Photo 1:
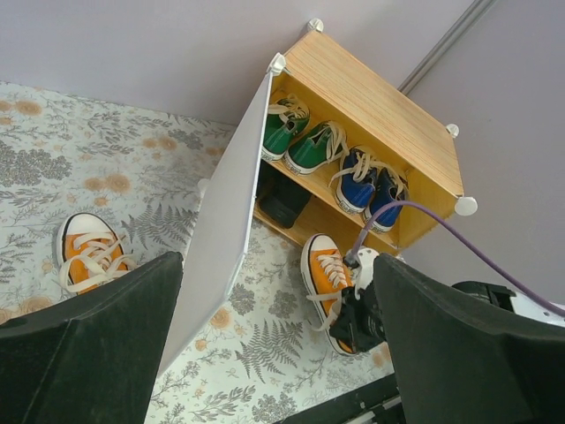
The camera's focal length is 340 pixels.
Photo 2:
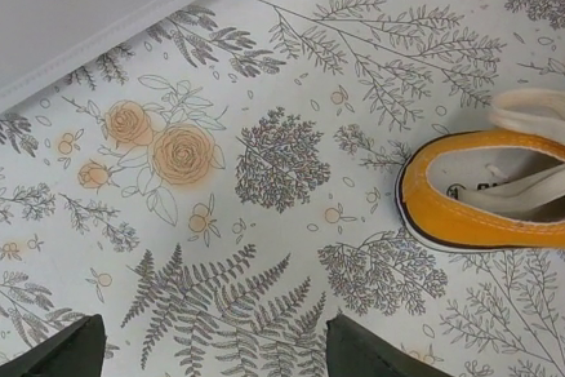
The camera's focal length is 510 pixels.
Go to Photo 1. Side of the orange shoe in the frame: left.
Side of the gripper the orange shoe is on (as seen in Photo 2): right
